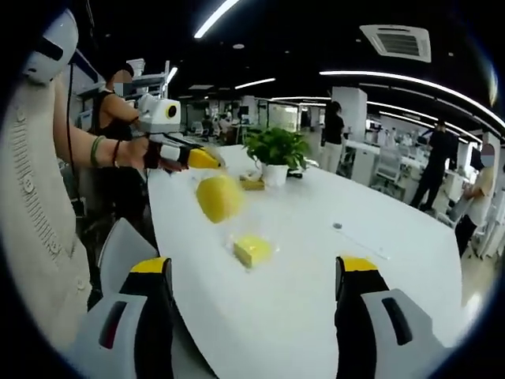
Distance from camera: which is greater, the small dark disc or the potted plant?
potted plant
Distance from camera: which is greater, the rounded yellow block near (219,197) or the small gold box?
small gold box
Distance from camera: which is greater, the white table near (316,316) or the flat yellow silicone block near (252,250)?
flat yellow silicone block
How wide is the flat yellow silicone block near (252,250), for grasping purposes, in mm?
103
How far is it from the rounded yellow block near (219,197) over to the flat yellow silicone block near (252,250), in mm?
244
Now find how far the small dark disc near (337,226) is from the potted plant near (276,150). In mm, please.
446
